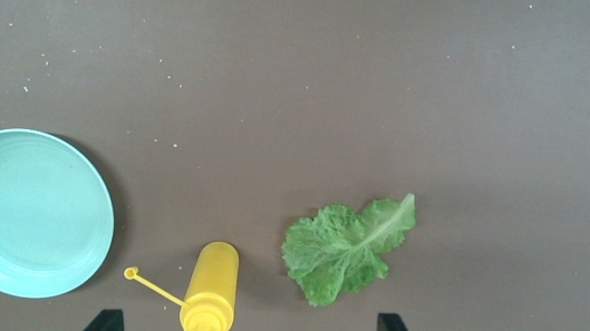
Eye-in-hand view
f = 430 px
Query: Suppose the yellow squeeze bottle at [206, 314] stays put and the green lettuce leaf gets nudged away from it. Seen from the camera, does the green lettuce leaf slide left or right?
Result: right
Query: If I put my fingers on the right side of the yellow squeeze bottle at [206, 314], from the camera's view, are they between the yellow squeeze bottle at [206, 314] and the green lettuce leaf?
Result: yes
